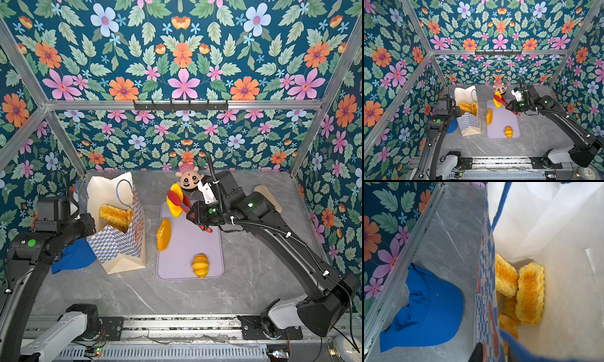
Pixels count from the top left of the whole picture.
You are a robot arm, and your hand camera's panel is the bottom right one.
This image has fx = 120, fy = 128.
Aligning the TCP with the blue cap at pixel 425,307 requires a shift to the left.
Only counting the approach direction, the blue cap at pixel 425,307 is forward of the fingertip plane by 0.175 meters.
